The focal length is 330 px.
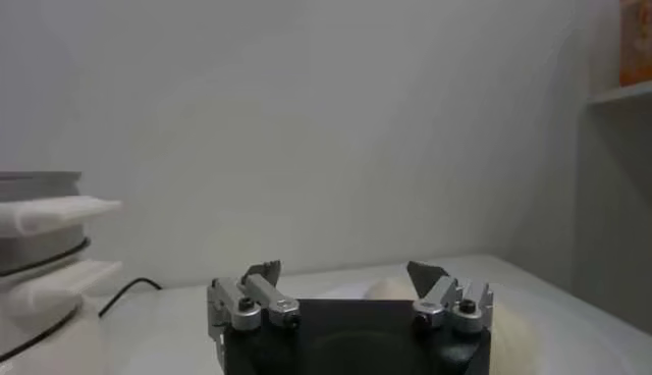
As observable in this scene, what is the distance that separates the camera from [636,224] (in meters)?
0.735

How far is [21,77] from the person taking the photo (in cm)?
54.0

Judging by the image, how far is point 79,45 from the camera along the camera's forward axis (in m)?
0.536

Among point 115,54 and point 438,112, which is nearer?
point 115,54

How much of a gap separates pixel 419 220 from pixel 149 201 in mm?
497

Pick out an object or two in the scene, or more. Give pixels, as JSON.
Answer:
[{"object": "pale bun", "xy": [392, 289]}]

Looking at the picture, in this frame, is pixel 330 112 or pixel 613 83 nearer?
pixel 330 112

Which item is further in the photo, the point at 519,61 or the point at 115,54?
the point at 519,61

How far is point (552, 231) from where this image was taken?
71.0 centimetres

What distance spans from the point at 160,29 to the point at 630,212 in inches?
39.69

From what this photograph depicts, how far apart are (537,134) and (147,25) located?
0.751 metres

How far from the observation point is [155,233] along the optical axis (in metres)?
0.580

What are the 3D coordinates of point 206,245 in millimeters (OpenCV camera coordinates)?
(-221, 100, 597)

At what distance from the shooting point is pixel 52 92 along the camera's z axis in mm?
545

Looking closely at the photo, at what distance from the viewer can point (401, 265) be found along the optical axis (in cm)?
65.8

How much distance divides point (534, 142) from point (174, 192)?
0.701 meters

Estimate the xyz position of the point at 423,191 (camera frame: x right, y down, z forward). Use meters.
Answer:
(0.183, 0.004, 0.653)

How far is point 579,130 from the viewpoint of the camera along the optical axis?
2.259 feet
